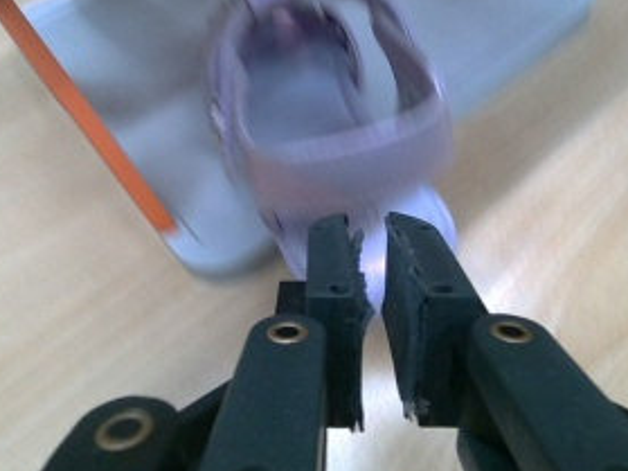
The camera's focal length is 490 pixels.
What's the depth of the orange latch strip located at (68,93) in this frame? Answer in a sentence. -> The camera is separated from the orange latch strip located at (68,93) by 16.4 cm.
Okay, how far behind the spot at (241,194) does the spot at (109,57) sit? Answer in a sentence. -> The difference in camera distance, the spot at (109,57) minus the spot at (241,194), is 7.0 cm.
whether the spot at (437,418) is farther from the viewer than the spot at (543,235)
Reply YES or NO. -> NO
Which object has the greater depth, the spot at (14,447) or the spot at (84,39)? Answer in a sentence. -> Between the spot at (14,447) and the spot at (84,39), the greater distance from the camera belongs to the spot at (84,39).
how far away is the spot at (572,39) from the camera in this shot
Answer in a sentence. -> From the viewpoint of this photo, the spot at (572,39) is 23.5 cm away.
